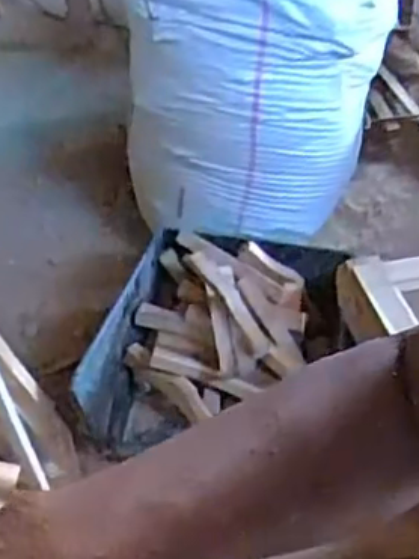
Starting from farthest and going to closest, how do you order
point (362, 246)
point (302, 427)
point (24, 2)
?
point (24, 2), point (362, 246), point (302, 427)

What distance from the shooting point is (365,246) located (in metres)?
1.754

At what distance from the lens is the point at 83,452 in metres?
1.408

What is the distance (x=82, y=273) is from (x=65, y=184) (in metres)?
0.233

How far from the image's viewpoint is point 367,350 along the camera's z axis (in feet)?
1.539

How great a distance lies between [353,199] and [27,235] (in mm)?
727

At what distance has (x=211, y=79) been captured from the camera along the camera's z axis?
53.62 inches

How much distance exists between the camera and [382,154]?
1886mm

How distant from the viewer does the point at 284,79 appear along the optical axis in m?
1.355

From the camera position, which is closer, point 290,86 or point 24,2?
point 290,86

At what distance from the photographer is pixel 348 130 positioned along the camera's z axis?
153.0 centimetres

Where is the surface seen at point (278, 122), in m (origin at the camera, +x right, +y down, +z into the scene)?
(0.116, -0.266, 1.435)

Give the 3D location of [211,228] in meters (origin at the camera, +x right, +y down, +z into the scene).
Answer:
(0.004, -0.099, 1.633)

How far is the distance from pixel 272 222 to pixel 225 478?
4.143 ft

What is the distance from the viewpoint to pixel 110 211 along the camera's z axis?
2.002 metres

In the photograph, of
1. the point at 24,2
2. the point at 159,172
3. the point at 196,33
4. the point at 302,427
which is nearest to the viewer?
the point at 302,427

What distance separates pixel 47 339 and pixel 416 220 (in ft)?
2.692

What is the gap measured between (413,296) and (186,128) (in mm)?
485

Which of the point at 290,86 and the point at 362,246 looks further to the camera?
the point at 362,246

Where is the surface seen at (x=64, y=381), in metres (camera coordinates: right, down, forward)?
(-0.263, 0.185, 1.514)

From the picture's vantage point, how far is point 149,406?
140.6 cm

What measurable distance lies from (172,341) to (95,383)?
151 mm
